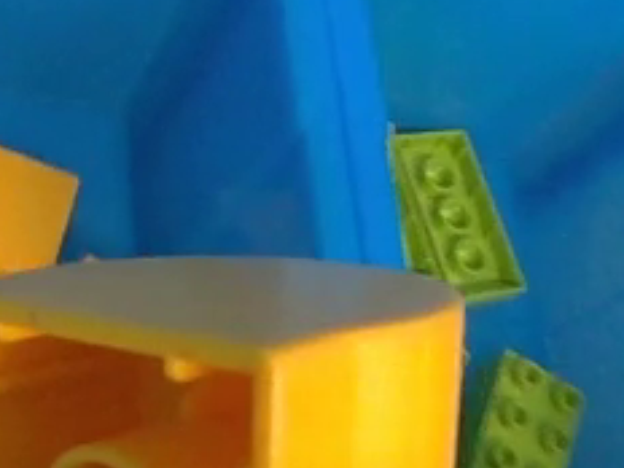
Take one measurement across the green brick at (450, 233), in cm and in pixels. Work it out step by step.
Physical size: about 6.4 cm
Endpoints: (413, 135), (477, 301)
Size in the image = sqrt((477 - 413)^2 + (301 - 135)^2) = 178 px
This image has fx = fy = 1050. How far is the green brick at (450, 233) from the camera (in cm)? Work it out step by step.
Depth = focal length * physical size / size in the image = 1050 * 6.4 / 178 = 37.8 cm
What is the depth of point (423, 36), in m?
0.326
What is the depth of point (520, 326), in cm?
37.6
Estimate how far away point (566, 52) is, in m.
0.341
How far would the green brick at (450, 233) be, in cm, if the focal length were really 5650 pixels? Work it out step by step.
Depth = focal length * physical size / size in the image = 5650 * 6.4 / 178 = 203.1 cm
